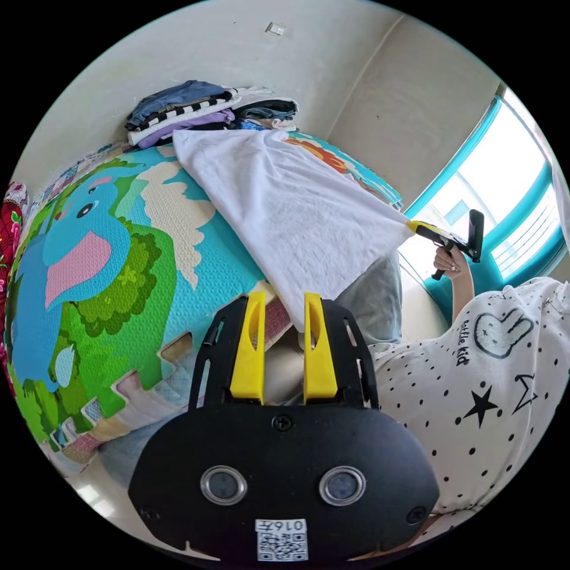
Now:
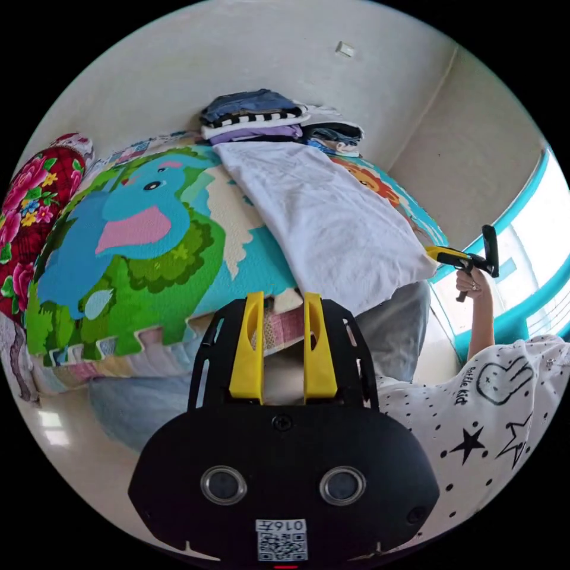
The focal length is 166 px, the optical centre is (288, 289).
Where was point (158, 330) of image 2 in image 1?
[134, 375]
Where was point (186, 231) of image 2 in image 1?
[129, 249]
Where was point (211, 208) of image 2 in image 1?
[150, 215]
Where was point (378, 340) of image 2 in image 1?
[359, 305]
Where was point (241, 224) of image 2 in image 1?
[187, 223]
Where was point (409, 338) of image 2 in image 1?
[389, 296]
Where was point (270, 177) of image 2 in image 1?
[208, 166]
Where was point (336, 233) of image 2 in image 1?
[293, 209]
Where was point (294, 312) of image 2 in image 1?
[271, 305]
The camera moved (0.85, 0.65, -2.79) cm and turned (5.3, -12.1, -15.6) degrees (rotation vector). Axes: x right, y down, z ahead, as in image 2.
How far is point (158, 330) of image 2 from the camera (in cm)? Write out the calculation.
In image 1: (134, 375)
Lens distortion: too large to triangulate
Depth ~ 17.5 cm
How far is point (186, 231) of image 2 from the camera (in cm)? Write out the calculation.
In image 1: (129, 249)
Lens distortion: too large to triangulate
Depth ~ 23.6 cm
